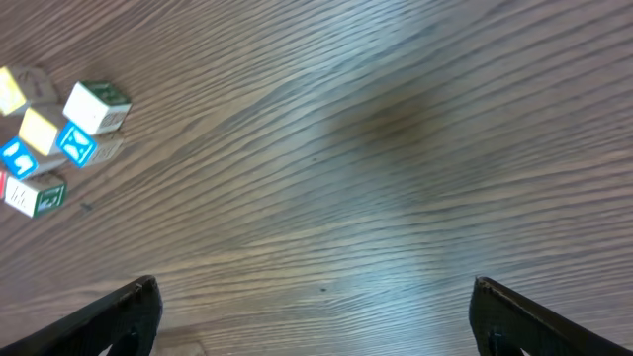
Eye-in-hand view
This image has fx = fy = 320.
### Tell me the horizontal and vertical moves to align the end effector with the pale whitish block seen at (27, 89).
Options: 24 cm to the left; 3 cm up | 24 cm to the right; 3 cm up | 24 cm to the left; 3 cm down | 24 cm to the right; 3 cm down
24 cm to the left; 3 cm up

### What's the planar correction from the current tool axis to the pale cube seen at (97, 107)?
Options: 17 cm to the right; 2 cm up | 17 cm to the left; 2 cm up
17 cm to the left; 2 cm up

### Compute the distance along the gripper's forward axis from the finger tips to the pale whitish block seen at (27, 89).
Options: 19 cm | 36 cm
19 cm

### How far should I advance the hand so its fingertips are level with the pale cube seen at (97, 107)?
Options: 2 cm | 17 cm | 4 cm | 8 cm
17 cm

